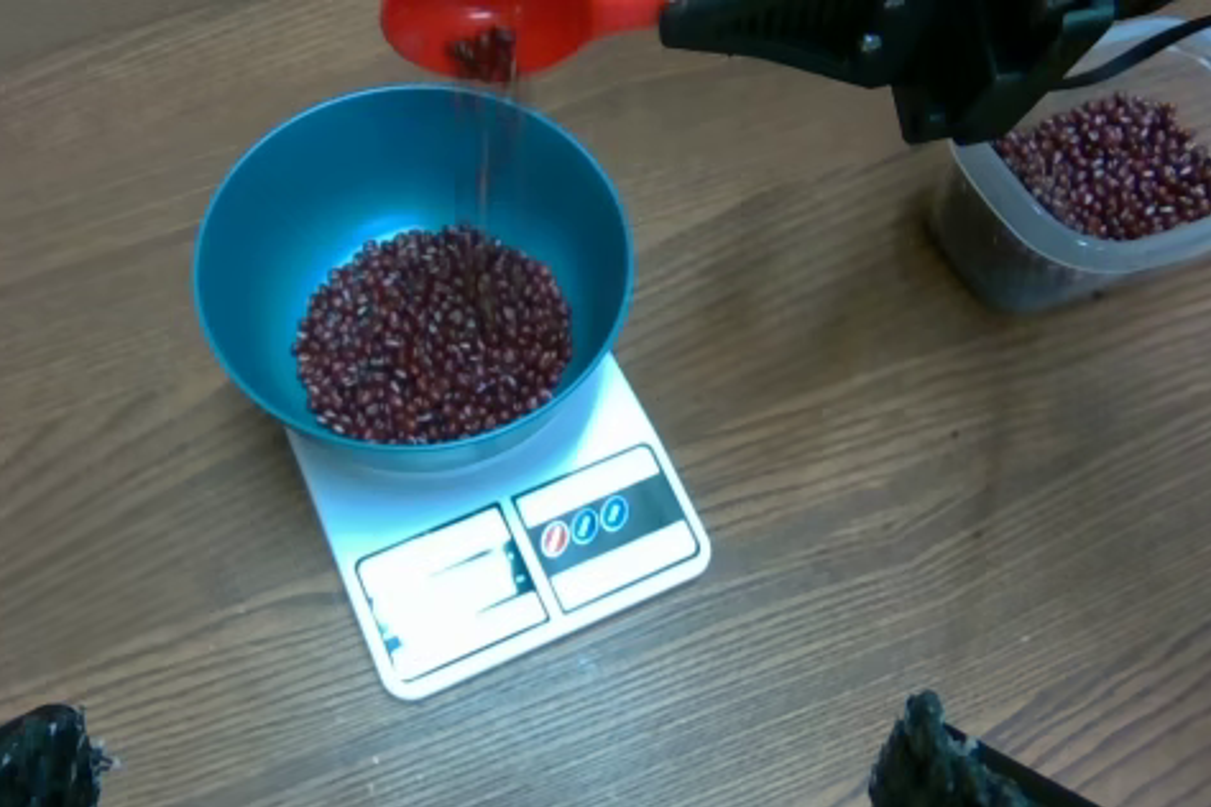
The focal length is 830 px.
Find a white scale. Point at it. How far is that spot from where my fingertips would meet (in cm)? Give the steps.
Where the fingertips would meet: at (491, 755), depth ≈ 9.5 cm
White scale: at (499, 550), depth ≈ 35.6 cm
Forward = object depth − fingertip depth = 35.6 − 9.5 = 26.1 cm
Right of the fingertips ≈ 0.1 cm
Down from the fingertips ≈ 0.4 cm
Total distance = √(forward² + right² + down²) = √(26.1² + 0.1² + 0.4²) = 26.1 cm
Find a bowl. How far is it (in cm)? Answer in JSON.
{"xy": [356, 174], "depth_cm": 36.8}
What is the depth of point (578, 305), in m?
0.362
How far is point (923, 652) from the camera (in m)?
0.360
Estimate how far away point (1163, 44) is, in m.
0.387
